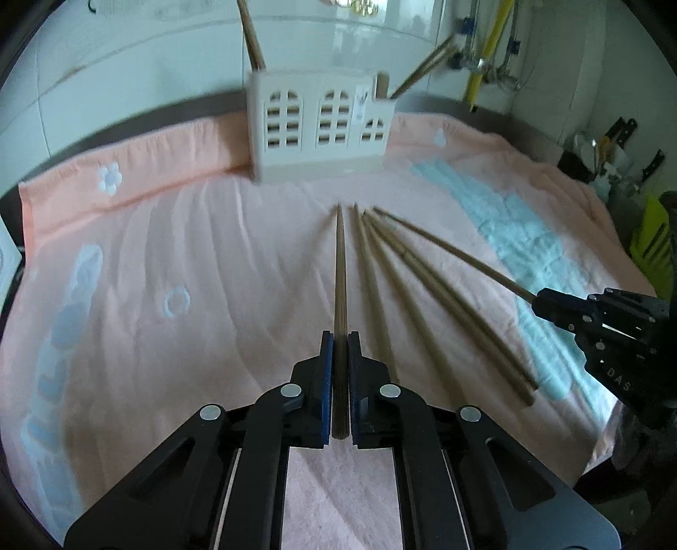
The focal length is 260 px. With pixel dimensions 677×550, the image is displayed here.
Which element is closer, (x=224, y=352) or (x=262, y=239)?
(x=224, y=352)

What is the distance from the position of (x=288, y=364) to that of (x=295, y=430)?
0.320 ft

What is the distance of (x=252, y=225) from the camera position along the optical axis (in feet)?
0.80

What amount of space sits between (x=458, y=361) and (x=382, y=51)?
0.44 metres

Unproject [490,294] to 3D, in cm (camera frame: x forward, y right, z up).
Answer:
(21.3, 13.8, -1.9)

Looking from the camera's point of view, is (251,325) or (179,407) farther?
(251,325)

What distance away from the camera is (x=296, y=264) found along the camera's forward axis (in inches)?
8.42

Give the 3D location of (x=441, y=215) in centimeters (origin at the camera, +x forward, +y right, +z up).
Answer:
(29.2, 12.0, 7.0)

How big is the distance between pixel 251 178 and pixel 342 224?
152mm

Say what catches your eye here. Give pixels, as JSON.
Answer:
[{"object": "long brown wooden chopstick", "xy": [339, 271]}]

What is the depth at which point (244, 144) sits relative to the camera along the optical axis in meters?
0.30

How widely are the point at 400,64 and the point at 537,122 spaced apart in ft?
1.35

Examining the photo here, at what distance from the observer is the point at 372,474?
11.3cm

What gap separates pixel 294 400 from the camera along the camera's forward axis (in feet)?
0.23

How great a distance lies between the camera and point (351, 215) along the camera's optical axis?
0.884 feet

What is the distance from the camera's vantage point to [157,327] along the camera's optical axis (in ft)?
0.51

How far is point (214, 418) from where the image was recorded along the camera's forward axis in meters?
0.06

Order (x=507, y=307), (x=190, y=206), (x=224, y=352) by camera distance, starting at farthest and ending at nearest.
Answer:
(x=190, y=206) → (x=507, y=307) → (x=224, y=352)
